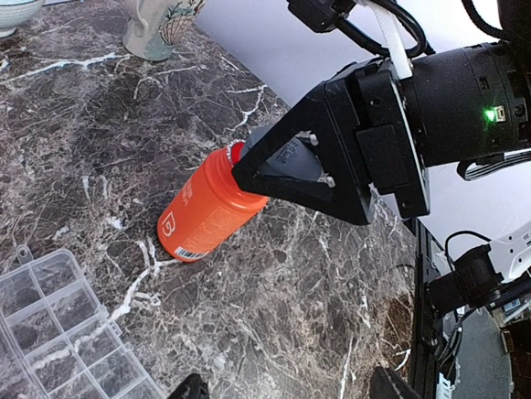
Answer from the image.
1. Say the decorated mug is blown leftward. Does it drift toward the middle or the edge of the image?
the edge
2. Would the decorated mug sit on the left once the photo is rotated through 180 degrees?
no
